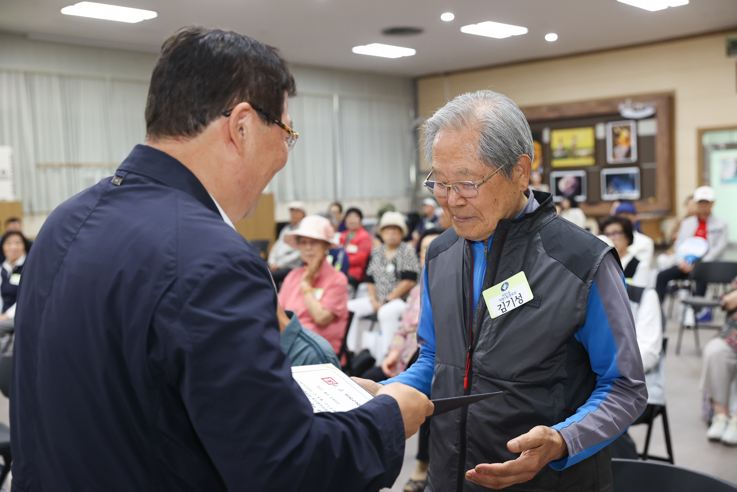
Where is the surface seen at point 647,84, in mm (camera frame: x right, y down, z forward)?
(4860, -2804, 10523)

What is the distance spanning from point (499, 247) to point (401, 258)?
171 inches

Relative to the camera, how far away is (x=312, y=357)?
2393 mm

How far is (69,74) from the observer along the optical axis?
945cm

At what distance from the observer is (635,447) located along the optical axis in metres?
2.62

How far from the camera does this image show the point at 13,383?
917 millimetres

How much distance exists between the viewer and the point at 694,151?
10.1m

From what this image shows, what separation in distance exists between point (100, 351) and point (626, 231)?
4193 millimetres

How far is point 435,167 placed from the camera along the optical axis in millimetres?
1441

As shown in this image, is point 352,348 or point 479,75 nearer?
point 352,348

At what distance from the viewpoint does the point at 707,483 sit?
1447mm

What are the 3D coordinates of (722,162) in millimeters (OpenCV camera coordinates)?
(5821, -1368, 9945)

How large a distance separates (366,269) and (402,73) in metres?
8.24

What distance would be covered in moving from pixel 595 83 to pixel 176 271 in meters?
11.7

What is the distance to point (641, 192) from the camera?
10805 mm

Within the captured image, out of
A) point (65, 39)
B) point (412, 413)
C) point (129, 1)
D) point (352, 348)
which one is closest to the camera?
point (412, 413)

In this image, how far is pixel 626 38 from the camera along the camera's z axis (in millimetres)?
10039

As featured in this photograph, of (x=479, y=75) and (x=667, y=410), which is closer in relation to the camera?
(x=667, y=410)

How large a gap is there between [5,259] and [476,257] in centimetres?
655

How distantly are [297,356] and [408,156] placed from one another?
11.7 meters

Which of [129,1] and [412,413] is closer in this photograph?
[412,413]

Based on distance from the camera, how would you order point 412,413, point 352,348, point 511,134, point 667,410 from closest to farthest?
1. point 412,413
2. point 511,134
3. point 667,410
4. point 352,348

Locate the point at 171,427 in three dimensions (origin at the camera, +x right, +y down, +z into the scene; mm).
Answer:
(-250, 230, 769)
